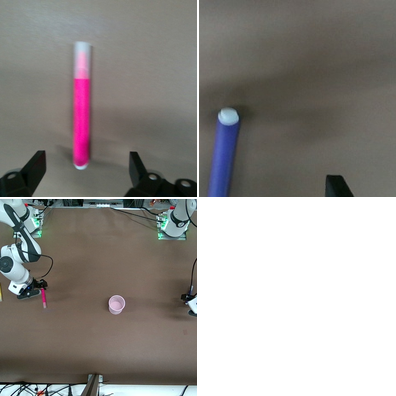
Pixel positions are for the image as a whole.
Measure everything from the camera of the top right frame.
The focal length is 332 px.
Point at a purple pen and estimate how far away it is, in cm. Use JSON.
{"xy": [222, 178], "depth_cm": 25.2}
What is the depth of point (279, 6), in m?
0.210
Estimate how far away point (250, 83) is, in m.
0.231
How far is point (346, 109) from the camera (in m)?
0.234
